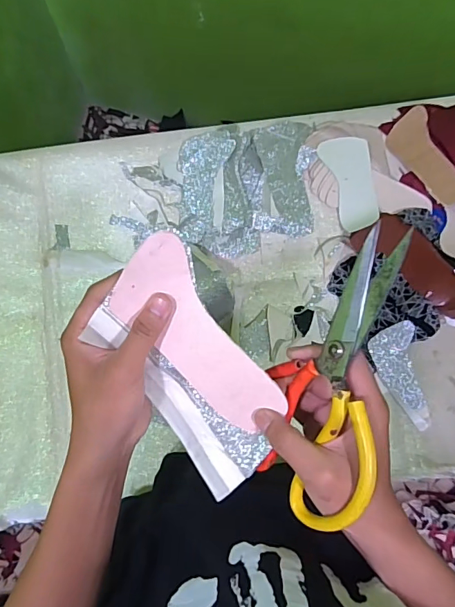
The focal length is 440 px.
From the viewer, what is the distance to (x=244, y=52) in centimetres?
127.9

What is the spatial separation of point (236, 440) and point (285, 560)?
90mm

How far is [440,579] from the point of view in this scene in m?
0.307

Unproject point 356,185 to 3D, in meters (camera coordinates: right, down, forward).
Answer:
(0.202, -0.185, 0.726)

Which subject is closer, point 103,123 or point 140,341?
point 140,341

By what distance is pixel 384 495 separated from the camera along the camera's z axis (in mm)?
308

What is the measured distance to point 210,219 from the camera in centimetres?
71.6

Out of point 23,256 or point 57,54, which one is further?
point 57,54

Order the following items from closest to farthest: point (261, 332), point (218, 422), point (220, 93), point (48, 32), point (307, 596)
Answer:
1. point (307, 596)
2. point (218, 422)
3. point (261, 332)
4. point (48, 32)
5. point (220, 93)

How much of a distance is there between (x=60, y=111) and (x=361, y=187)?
1.058 m

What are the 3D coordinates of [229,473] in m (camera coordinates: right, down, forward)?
(0.001, 0.133, 0.334)

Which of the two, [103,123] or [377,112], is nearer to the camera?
[377,112]

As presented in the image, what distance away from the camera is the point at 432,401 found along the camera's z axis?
2.327ft

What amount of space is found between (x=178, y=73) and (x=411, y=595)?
4.780 ft

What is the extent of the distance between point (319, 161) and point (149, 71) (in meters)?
0.929

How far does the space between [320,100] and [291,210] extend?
0.874 metres

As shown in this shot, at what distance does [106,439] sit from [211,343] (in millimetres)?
101

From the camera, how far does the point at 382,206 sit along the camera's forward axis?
0.722 meters

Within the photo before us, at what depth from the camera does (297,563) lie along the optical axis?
0.991 feet

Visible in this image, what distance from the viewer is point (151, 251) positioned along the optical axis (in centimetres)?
29.0

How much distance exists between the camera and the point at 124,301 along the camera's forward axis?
1.005 feet

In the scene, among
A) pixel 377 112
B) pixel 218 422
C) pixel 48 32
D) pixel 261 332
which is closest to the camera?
pixel 218 422

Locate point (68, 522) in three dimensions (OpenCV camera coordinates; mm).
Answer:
(-118, 163, 306)
